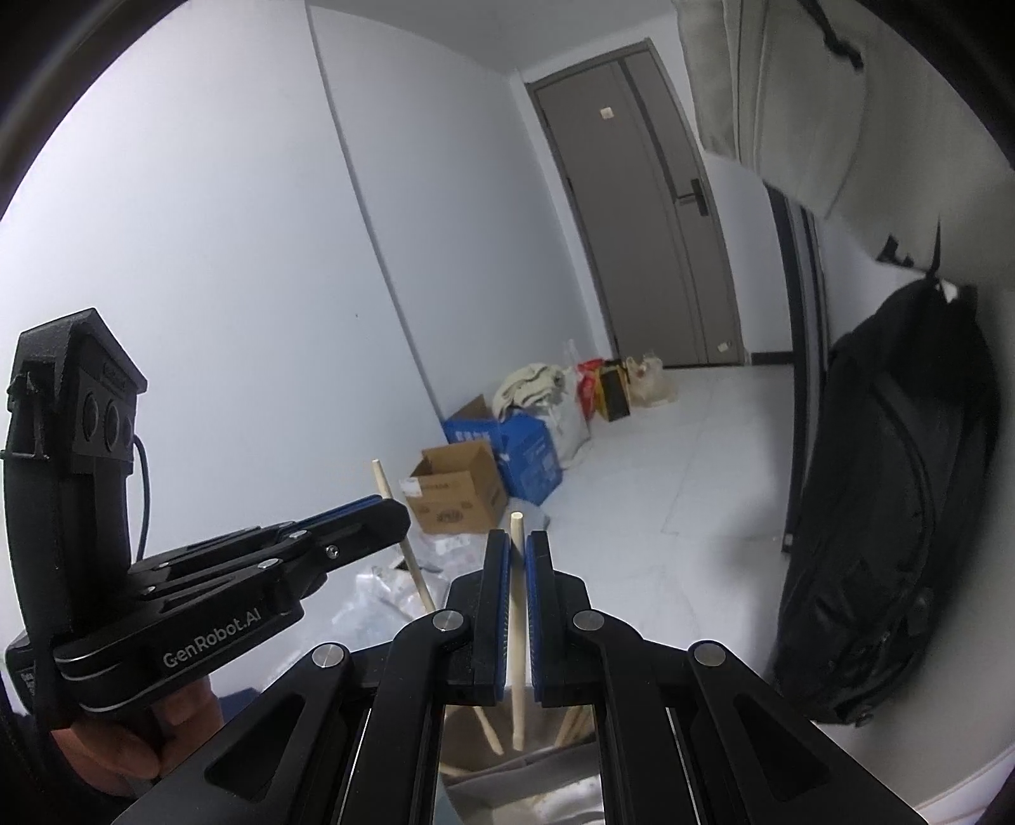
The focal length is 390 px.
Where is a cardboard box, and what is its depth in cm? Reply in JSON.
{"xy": [452, 491], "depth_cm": 109.6}
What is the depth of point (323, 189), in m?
0.92
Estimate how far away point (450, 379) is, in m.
1.42
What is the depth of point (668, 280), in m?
2.01
